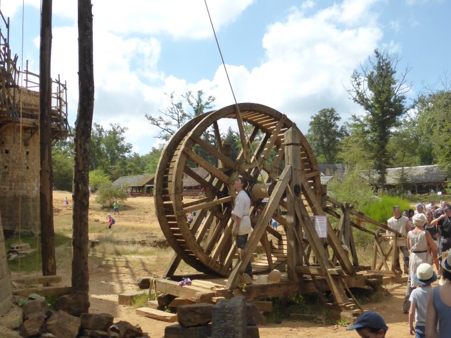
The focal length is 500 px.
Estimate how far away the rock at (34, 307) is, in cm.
560.5
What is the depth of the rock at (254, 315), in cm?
569.9
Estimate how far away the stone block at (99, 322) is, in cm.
571.9
